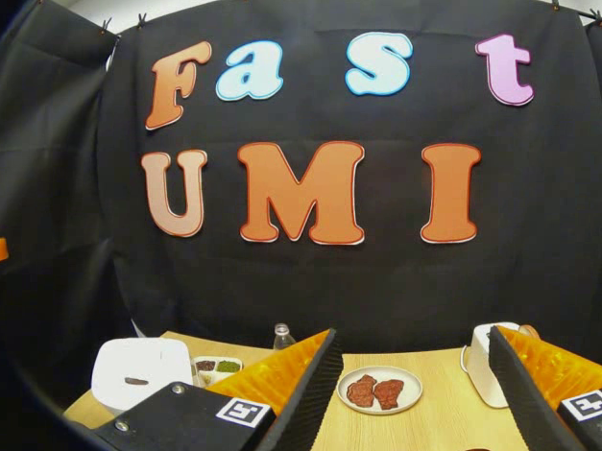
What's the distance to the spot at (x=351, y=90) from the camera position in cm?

Looks like 74.6 cm.

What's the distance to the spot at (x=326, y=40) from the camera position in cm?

Looks like 74.2 cm.

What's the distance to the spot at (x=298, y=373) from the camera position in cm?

Looks like 11.2 cm.

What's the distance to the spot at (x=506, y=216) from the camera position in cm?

Looks like 69.7 cm.

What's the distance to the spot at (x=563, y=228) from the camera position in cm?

Looks like 64.7 cm.

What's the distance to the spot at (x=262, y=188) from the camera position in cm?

Looks like 84.6 cm.

